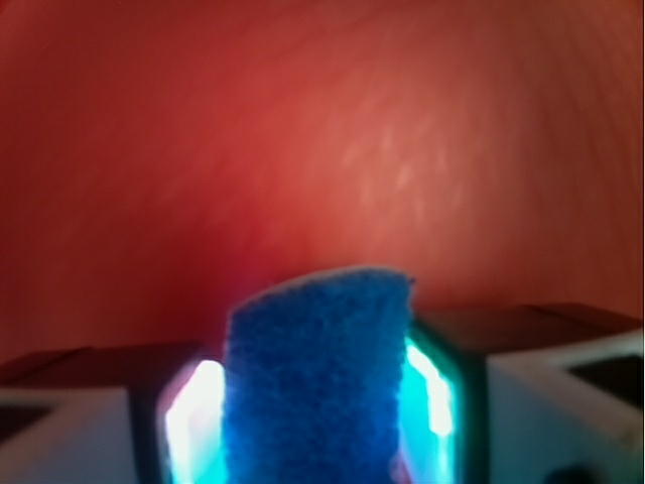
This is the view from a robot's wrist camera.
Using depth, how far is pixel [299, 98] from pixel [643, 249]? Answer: From pixel [299, 98] to pixel [643, 249] it is 87 millimetres.
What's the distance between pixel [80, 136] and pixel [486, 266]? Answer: The real-world distance between pixel [80, 136] and pixel [486, 266] is approximately 90 millimetres.
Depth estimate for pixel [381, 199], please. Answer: The distance between the lens and pixel [381, 199] is 68 millimetres.
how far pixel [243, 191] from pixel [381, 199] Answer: A string stretched from pixel [243, 191] to pixel [381, 199] would measure 28 millimetres.
